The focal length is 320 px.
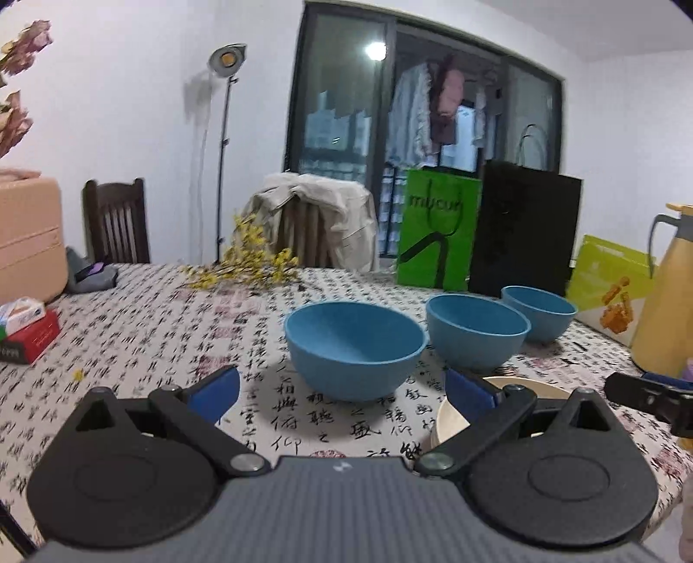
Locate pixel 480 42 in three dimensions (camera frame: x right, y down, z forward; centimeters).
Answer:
(113.0, -203.4, 192.3)

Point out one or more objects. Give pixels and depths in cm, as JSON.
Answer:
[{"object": "tabletop", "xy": [143, 329], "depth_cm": 42.8}]

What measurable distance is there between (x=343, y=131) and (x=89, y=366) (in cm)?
220.4

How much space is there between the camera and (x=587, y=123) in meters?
2.150

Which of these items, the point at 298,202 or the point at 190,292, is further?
the point at 298,202

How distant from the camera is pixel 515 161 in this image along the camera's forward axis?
2.365 meters

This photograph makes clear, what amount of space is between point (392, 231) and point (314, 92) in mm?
1692

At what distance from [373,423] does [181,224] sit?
180.9cm

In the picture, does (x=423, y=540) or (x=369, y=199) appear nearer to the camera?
(x=423, y=540)

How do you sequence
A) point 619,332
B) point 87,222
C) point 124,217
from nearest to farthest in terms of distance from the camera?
point 619,332 → point 87,222 → point 124,217

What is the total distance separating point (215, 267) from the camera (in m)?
0.749

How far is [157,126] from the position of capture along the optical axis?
1.208 meters

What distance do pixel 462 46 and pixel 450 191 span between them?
93.74 inches

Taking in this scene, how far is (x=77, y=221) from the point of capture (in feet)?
2.353

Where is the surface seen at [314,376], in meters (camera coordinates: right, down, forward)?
(-0.027, 0.083, 0.299)

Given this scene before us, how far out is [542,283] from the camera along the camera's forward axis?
0.699 meters

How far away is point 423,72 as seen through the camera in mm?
2443

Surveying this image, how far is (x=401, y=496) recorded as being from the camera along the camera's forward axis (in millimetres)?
49
